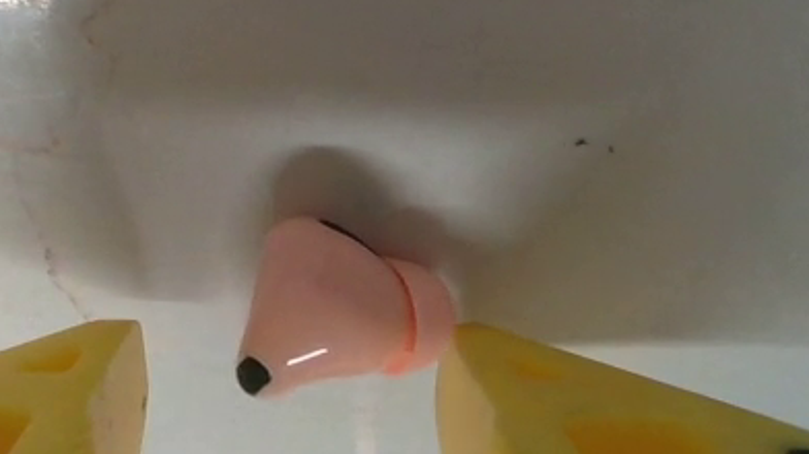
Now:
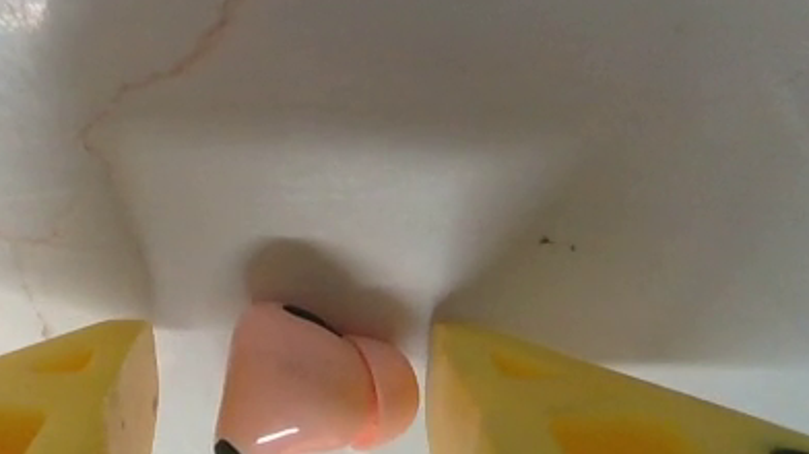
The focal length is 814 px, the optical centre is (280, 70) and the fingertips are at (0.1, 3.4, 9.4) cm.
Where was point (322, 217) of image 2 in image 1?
[358, 123]
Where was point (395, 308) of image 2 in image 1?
[434, 233]
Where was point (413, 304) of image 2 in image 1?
[454, 225]
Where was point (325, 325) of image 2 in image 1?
[361, 242]
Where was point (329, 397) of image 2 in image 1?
[363, 317]
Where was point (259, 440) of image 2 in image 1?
[287, 359]
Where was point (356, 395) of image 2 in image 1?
[392, 317]
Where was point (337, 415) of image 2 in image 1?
[371, 337]
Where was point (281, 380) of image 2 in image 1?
[314, 296]
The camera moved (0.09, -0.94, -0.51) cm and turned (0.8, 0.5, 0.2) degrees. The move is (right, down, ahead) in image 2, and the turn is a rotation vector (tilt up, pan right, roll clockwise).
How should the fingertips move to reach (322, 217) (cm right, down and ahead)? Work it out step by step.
Same point in image 1: (358, 123)
Lens distortion: small
Corrected for the turn = (358, 123) rotated by (-0.8, -0.5, -0.2) degrees = (351, 134)
Shift in y = 134 - 217 = -83 px
Pixels from centre = 134 - 70 = 64 px
Depth = (focal length × move down - pixels from centre × move ahead) / shift = (814 × (-0.94) - 64 × (-0.51)) / (-83) = (-765.16 - (-32.64)) / (-83) = -732.52 / (-83) = 8.8 cm
Right of the camera = (x - centre x) × depth / focal length = (322 - 280) × 8.8 / 814 = 0.5 cm
Down from the camera = (y - centre y) × depth / focal length = (217 - 70) × 8.8 / 814 = 1.6 cm
From the fingertips = (right, down, depth) - fingertips = (0.5, 1.6, 8.8) - (0.1, 3.4, 9.4) = (0.4, -1.8, -0.6) cm
Would closing now pinch that exact spot? no
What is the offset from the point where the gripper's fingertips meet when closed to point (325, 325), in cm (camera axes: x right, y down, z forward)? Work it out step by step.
Same point in image 1: (361, 242)
Lens distortion: small
Corrected for the turn = (361, 242) rotated by (-0.8, -0.5, -0.2) degrees = (355, 253)
Shift in y = 253 - 325 = -72 px
Pixels from centre = 253 - 70 = 183 px
Depth = (focal length × move down - pixels from centre × move ahead) / shift = (814 × (-0.94) - 183 × (-0.51)) / (-72) = (-765.16 - (-93.33)) / (-72) = -671.83 / (-72) = 9.3 cm
Right of the camera = (x - centre x) × depth / focal length = (325 - 280) × 9.3 / 814 = 0.5 cm
Down from the camera = (y - centre y) × depth / focal length = (325 - 70) × 9.3 / 814 = 2.9 cm
From the fingertips = (right, down, depth) - fingertips = (0.5, 2.9, 9.3) - (0.1, 3.4, 9.4) = (0.4, -0.5, -0.1) cm
Would closing now pinch that exact spot? yes
